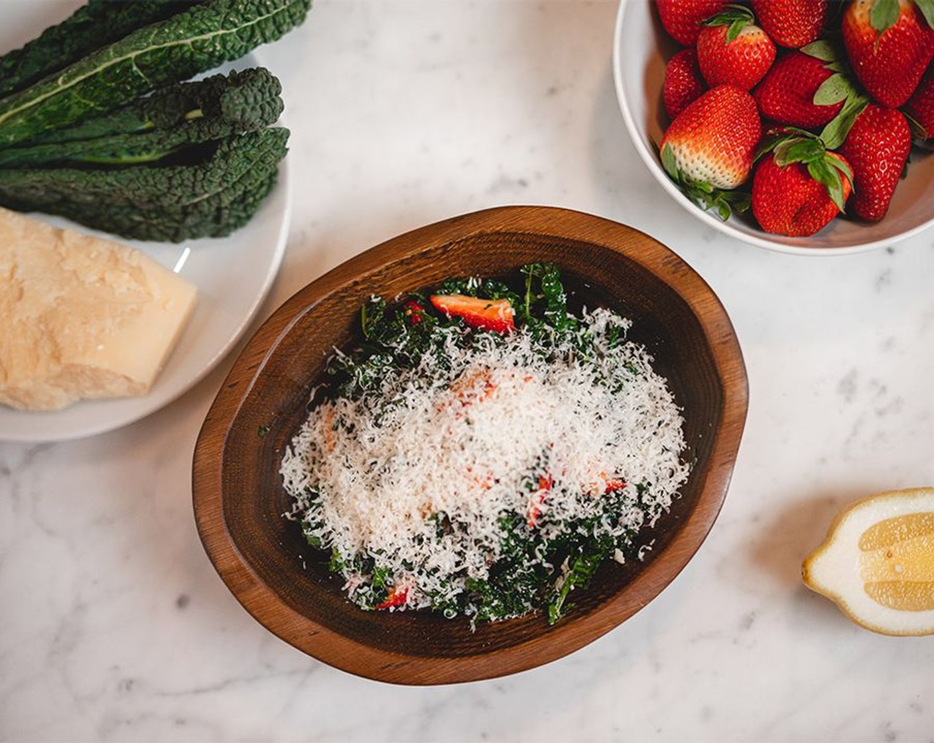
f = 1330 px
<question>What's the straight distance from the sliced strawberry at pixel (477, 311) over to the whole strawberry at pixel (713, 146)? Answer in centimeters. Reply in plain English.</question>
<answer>The straight-line distance between the sliced strawberry at pixel (477, 311) and the whole strawberry at pixel (713, 146) is 11.2cm.</answer>
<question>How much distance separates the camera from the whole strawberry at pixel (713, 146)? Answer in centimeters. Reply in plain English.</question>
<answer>The whole strawberry at pixel (713, 146) has a depth from the camera of 51.8cm.</answer>
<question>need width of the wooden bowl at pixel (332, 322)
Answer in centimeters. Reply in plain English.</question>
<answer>Width-wise, the wooden bowl at pixel (332, 322) comes in at 21.8cm.</answer>
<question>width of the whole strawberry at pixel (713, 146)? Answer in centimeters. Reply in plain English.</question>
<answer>The span of the whole strawberry at pixel (713, 146) from edge to edge is 3.6cm.</answer>
